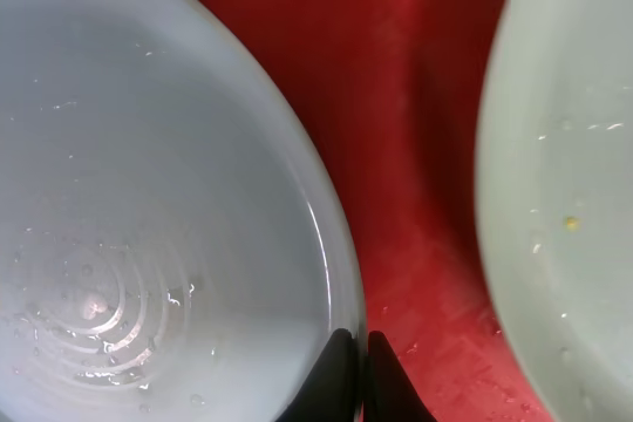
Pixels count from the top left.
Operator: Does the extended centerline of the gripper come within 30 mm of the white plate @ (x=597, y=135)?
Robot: No.
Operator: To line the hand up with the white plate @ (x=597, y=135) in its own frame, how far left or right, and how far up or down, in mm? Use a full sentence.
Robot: The in-plane displacement from the gripper axis to the white plate @ (x=597, y=135) amounts to 53 mm right and 51 mm up.
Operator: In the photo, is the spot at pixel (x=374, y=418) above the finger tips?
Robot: No.
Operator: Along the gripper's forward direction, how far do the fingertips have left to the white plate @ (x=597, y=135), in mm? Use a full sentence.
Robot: Along the gripper's pointing direction, the white plate @ (x=597, y=135) lies ahead of the fingertips by 12 mm.
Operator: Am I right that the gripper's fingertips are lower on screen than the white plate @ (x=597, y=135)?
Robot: Yes.
